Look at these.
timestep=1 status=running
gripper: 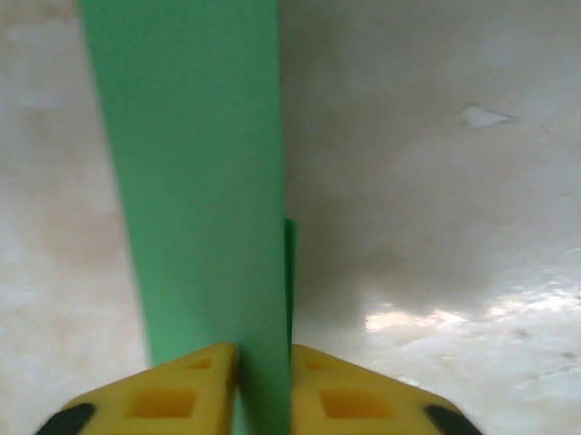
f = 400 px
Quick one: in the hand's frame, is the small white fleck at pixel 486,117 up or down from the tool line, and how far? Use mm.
up by 50
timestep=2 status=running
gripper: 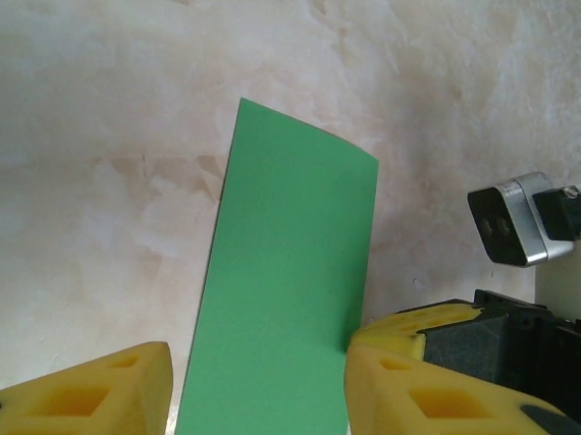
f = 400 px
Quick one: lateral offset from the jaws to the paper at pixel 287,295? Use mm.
right by 15
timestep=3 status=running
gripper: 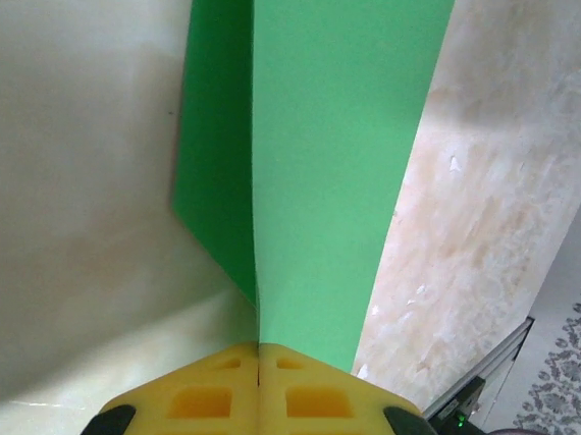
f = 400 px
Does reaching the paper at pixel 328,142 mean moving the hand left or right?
right
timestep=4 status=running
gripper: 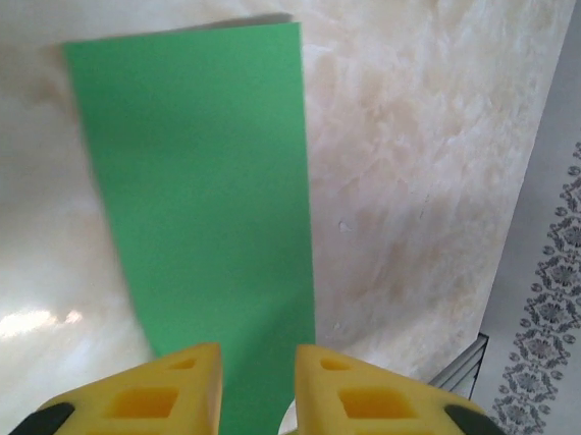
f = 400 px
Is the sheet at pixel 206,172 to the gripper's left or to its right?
left
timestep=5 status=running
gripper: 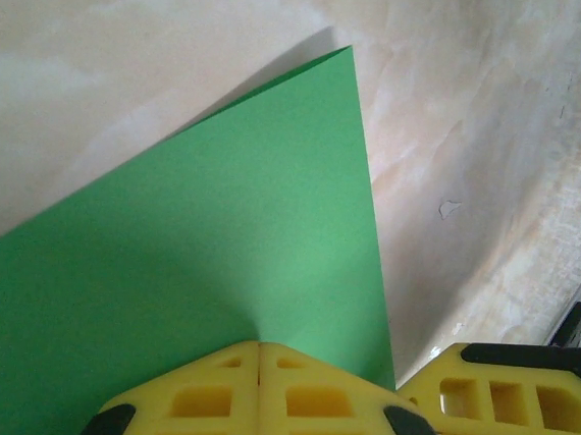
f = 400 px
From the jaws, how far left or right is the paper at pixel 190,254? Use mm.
left by 12
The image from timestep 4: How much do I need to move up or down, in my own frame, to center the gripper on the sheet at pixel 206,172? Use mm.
up by 18
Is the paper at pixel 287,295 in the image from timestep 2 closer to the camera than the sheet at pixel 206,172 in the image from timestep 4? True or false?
false
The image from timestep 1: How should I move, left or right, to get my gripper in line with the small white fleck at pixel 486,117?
right
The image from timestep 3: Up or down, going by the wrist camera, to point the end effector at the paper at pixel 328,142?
up
